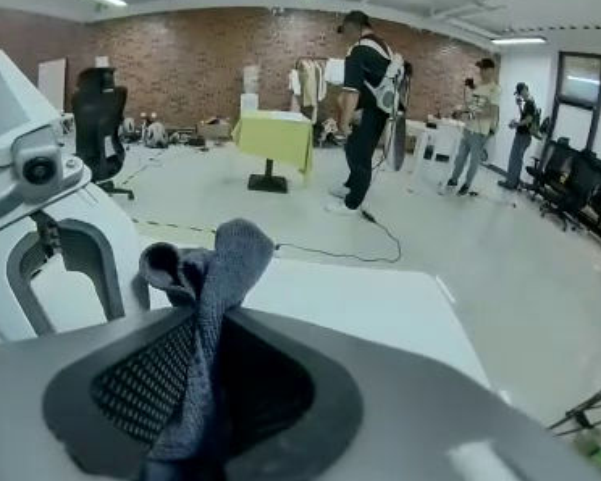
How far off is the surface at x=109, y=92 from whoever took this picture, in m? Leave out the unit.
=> 1.093
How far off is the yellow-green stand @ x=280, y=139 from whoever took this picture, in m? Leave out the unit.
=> 1.959
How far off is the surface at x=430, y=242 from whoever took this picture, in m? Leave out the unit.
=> 2.087
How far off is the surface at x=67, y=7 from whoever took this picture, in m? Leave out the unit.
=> 1.701
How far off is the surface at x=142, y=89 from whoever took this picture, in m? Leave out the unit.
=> 3.417
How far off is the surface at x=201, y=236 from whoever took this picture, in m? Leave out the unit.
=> 1.654
